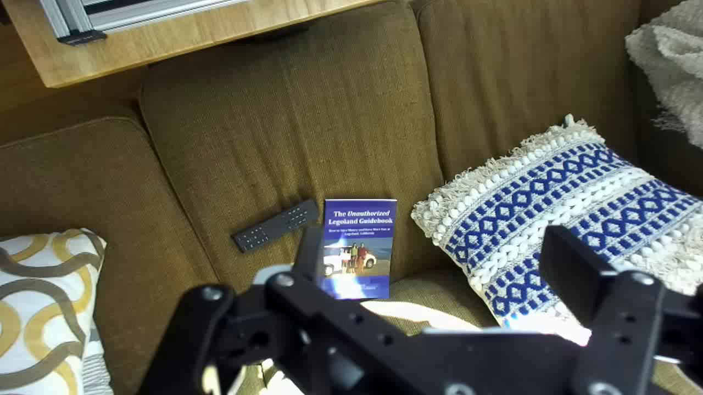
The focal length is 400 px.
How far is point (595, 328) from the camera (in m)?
0.088
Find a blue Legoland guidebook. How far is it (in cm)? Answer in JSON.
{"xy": [360, 218], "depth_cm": 85.3}
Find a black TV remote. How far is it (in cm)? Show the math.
Position in the image: (301, 214)
Endpoints: (237, 245), (317, 208)
Apparent span = √((317 - 237)² + (245 - 208)²) = 88 px
Actual span ≈ 17.6 cm
Distance = focal length · actual span / apparent span = 400 · 17.6 / 88 = 80.0 cm
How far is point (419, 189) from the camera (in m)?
0.886
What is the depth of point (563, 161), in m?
0.823
